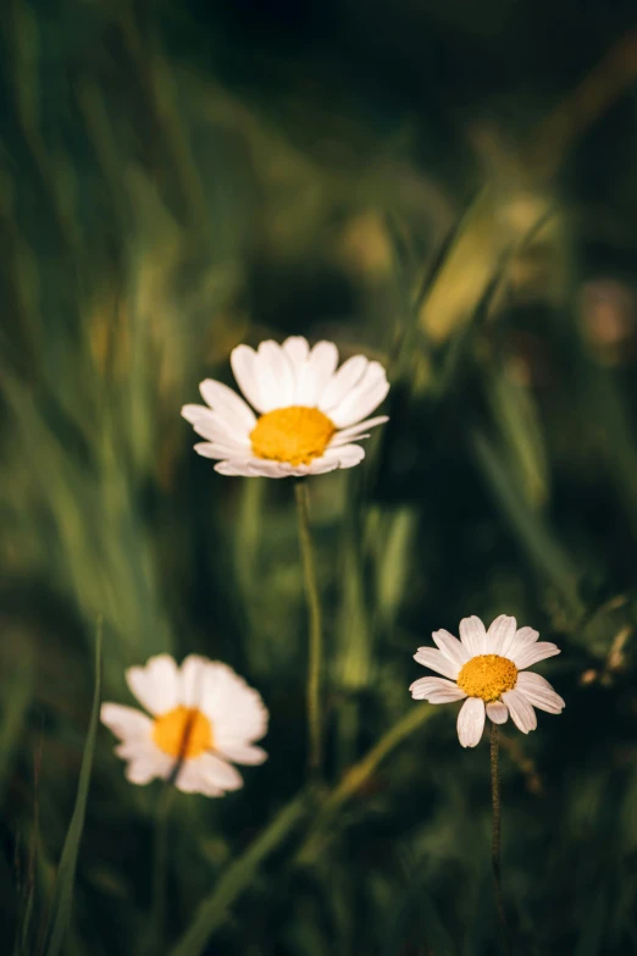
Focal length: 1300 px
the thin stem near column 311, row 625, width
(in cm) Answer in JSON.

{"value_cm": 0.2}

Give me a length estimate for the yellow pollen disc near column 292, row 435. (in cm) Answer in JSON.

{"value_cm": 1.5}

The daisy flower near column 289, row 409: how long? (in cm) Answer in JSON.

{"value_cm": 3.6}

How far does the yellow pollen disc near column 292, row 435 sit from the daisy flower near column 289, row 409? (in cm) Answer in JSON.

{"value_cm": 1.1}

